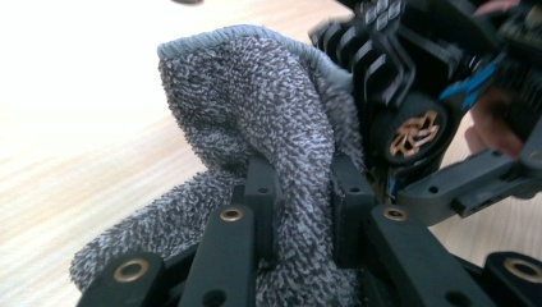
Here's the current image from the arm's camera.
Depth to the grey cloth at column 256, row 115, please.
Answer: Approx. 3.6 inches.
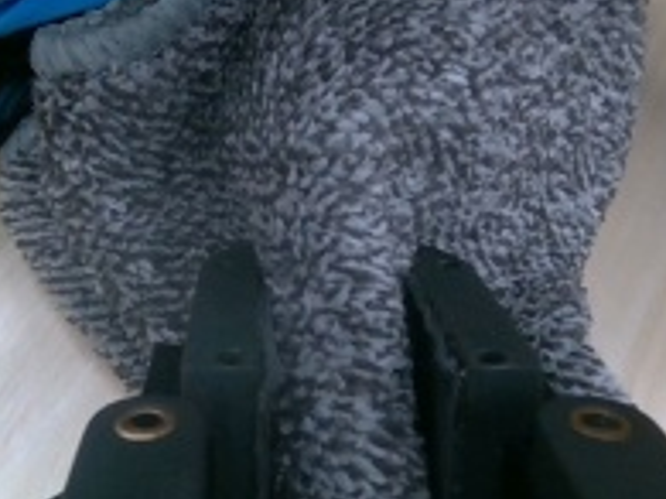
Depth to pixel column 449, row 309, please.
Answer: Approx. 3.0 inches.
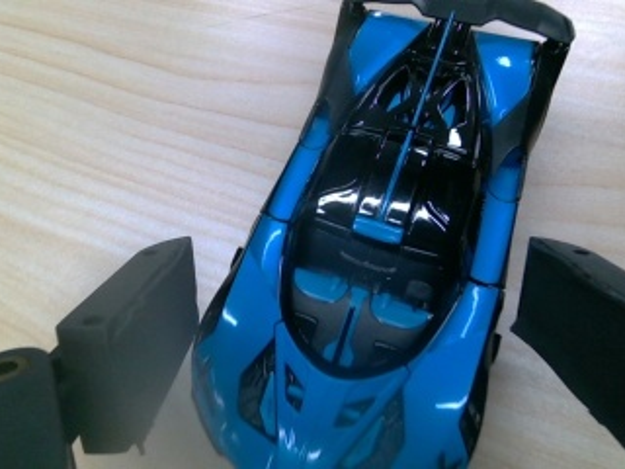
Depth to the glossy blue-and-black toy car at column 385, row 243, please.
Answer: Approx. 3.2 inches.
